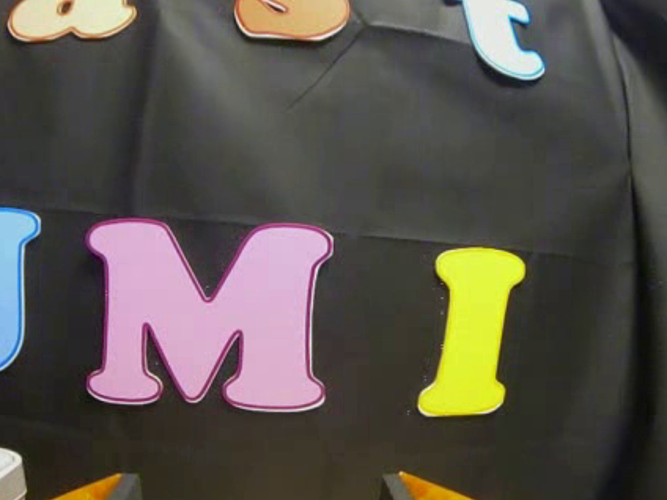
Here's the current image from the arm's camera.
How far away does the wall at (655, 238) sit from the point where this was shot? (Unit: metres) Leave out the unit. 0.835
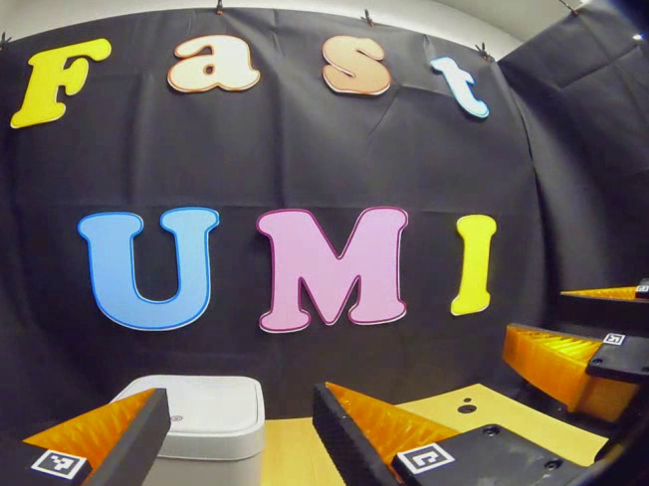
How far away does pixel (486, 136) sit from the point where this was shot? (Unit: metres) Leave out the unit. 0.845
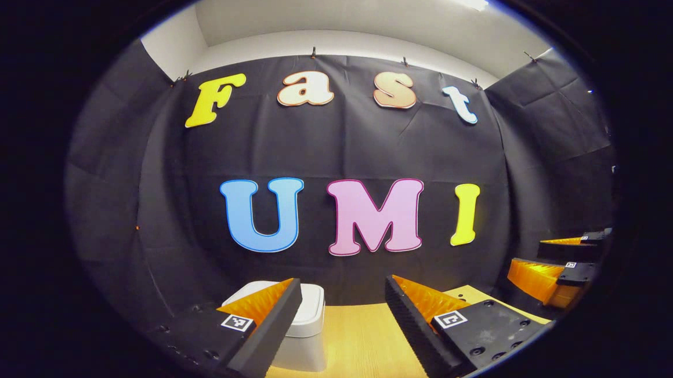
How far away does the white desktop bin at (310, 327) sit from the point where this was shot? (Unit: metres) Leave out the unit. 0.252
